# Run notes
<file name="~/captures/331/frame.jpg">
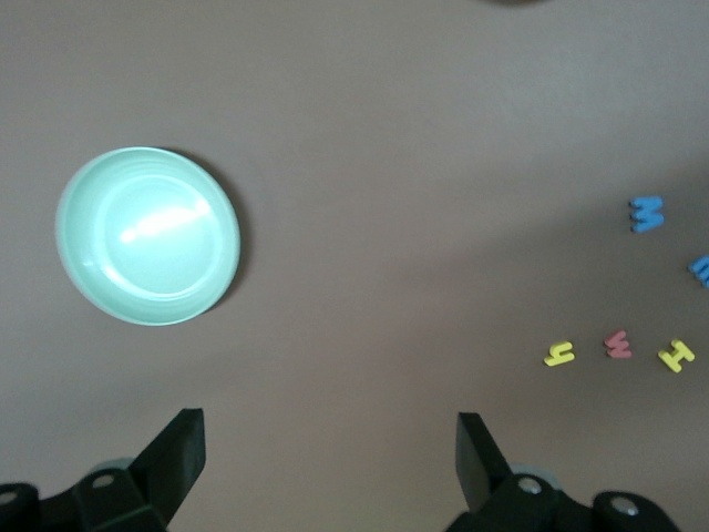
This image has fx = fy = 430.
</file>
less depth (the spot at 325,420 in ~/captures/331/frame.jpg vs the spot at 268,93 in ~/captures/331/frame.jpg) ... spot at 268,93 in ~/captures/331/frame.jpg
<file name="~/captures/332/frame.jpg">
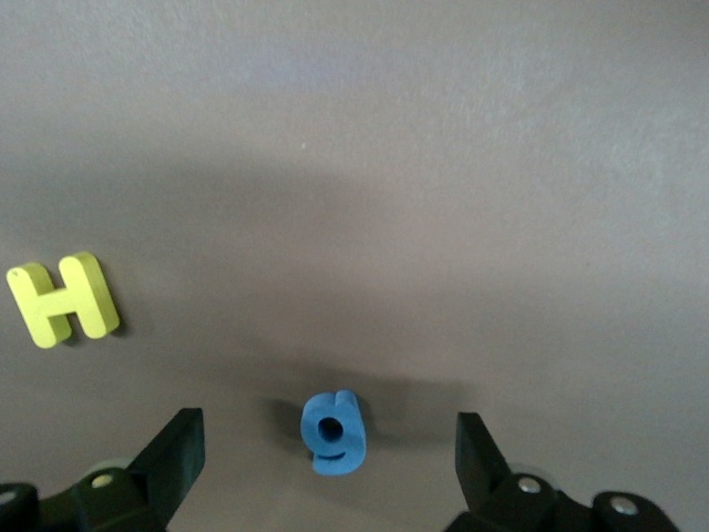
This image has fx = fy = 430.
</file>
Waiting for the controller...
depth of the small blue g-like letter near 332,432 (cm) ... 16.9
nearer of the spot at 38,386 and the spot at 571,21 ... spot at 571,21
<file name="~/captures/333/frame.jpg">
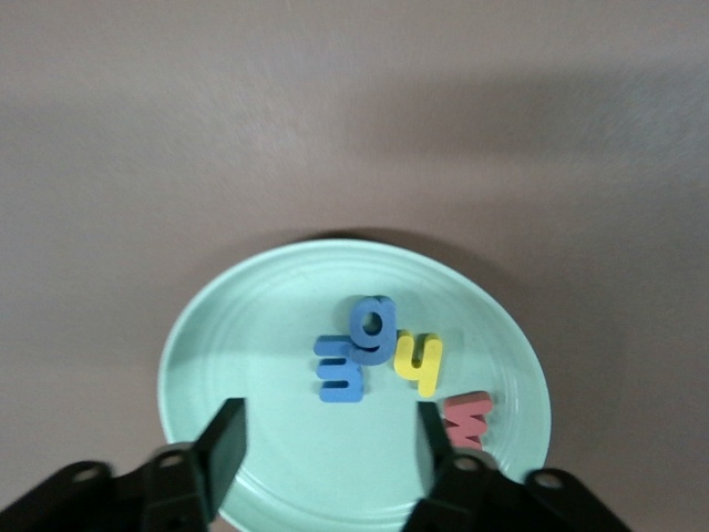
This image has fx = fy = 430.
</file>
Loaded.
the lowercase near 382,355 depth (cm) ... 21.6
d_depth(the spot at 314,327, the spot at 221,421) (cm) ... 8.8
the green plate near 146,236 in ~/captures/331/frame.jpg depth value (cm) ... 49.4
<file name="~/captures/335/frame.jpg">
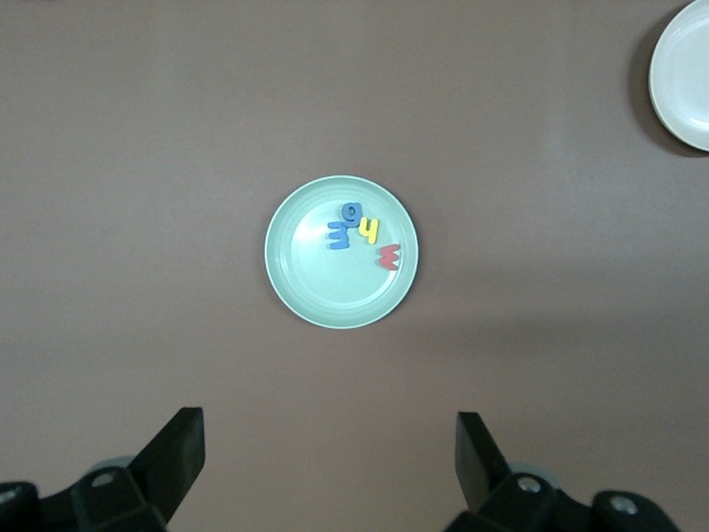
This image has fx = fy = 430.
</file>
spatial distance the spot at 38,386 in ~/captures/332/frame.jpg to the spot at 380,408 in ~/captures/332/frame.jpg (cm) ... 13.8
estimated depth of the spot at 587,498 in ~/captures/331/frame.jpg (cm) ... 57.0
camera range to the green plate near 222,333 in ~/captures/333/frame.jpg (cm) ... 22.7
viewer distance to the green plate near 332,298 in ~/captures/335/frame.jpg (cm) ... 58.2
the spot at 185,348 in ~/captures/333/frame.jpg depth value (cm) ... 22.1
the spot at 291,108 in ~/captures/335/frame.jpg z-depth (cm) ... 57.2
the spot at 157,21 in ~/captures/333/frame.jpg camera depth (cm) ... 19.3
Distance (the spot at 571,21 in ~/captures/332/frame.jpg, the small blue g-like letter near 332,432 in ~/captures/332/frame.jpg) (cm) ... 16.5
